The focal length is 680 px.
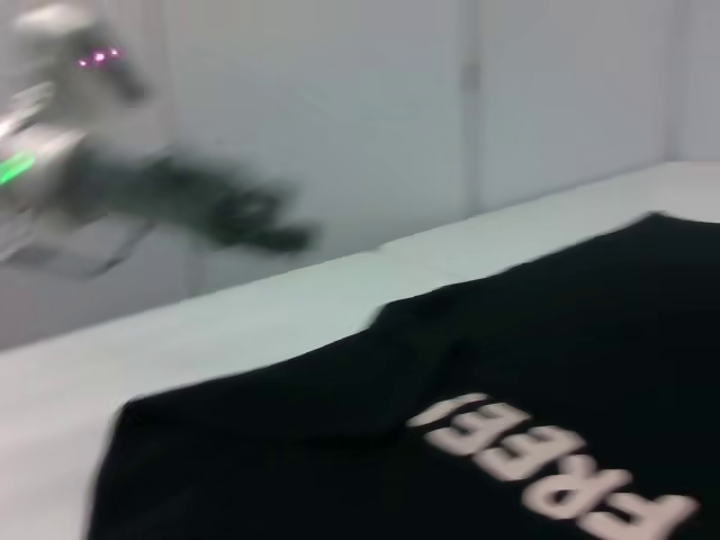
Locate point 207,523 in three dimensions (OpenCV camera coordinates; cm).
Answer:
(-8.4, 13.3, 36.2)

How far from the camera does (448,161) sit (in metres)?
0.96

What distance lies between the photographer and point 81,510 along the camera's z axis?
410 millimetres

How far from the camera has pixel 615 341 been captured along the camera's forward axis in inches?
20.42

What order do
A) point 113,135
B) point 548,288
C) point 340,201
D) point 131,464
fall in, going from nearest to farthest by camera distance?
point 131,464 < point 548,288 < point 113,135 < point 340,201

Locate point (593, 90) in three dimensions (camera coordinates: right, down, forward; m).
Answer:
(0.340, -0.272, 1.032)

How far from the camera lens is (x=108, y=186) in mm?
436

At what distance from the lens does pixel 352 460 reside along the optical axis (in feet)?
1.34

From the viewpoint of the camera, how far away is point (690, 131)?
1.11 metres

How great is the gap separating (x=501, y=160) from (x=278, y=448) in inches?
26.59

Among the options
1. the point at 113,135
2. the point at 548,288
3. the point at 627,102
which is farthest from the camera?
the point at 627,102

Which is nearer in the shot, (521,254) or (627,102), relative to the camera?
(521,254)

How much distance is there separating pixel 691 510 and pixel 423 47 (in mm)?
702

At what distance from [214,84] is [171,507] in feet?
1.79

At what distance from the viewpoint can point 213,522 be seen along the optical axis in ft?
1.19

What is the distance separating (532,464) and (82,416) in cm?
34.4

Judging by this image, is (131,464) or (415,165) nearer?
(131,464)

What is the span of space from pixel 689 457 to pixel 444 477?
130mm

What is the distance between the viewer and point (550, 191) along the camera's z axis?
1052 mm

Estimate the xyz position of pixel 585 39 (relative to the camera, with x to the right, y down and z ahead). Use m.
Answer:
(0.317, -0.336, 0.997)

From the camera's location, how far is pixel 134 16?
741 mm

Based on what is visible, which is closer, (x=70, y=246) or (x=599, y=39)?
(x=70, y=246)

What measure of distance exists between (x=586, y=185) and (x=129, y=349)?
74.4cm
